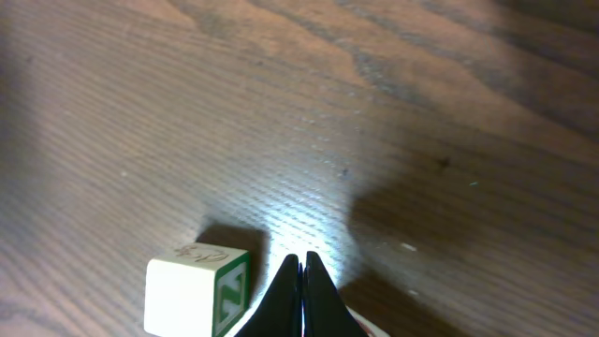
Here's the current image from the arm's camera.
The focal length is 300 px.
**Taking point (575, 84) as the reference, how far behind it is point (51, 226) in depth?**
7.2 centimeters

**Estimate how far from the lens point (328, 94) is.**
12.8 centimeters

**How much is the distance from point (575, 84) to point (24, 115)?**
27.2 centimeters

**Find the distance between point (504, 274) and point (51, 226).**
22.9 centimeters

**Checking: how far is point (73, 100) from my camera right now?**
17.0 centimeters

